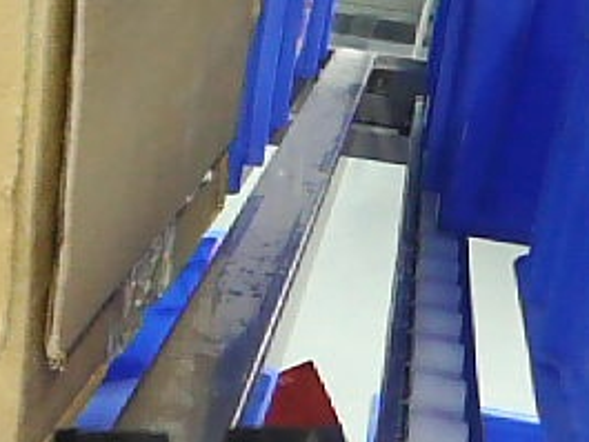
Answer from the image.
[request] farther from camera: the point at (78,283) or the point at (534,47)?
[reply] the point at (534,47)
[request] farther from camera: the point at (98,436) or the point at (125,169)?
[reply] the point at (125,169)
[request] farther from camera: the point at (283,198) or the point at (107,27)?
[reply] the point at (283,198)
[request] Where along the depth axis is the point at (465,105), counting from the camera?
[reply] 62.7 centimeters
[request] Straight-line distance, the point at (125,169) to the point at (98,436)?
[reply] 25.7 centimeters
